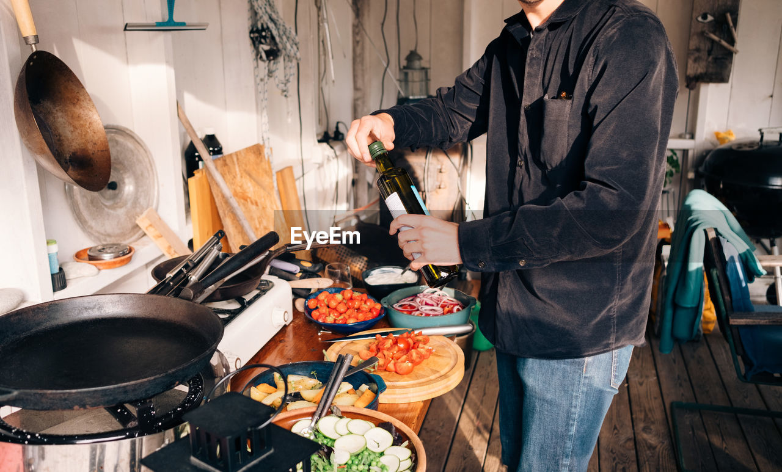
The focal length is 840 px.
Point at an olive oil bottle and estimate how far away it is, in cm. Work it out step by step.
Pixel: (405, 204)
Edge pixels: (374, 142), (444, 284)
Span in pixels = sqrt((444 - 374)**2 + (284 - 142)**2) = 158 px
True span ~ 28.0 cm
Depth = focal length * true span / span in pixels = 840 * 28.0 / 158 = 148.9 cm
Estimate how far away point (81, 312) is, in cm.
121.5
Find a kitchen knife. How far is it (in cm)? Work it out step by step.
Pixel: (402, 330)
Edge pixels: (321, 340), (472, 327)
Span in pixels = sqrt((472 - 321)**2 + (340 - 327)**2) = 152 px
True span ~ 30.4 cm
Depth = focal length * true span / span in pixels = 840 * 30.4 / 152 = 168.0 cm
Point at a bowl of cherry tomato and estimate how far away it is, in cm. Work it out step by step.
Pixel: (343, 310)
Edge pixels: (304, 306), (385, 315)
Span in pixels = sqrt((385 - 304)**2 + (315 - 306)**2) = 81 px
True span ~ 17.0 cm
Depth = focal length * true span / span in pixels = 840 * 17.0 / 81 = 176.3 cm
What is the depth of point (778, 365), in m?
2.050
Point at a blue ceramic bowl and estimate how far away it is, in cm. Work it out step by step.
Pixel: (323, 376)
Edge pixels: (260, 374), (384, 385)
Span in pixels = sqrt((384 - 260)**2 + (385 - 374)**2) = 124 px
True span ~ 21.3 cm
Depth = focal length * true span / span in pixels = 840 * 21.3 / 124 = 144.3 cm
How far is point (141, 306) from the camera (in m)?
1.236
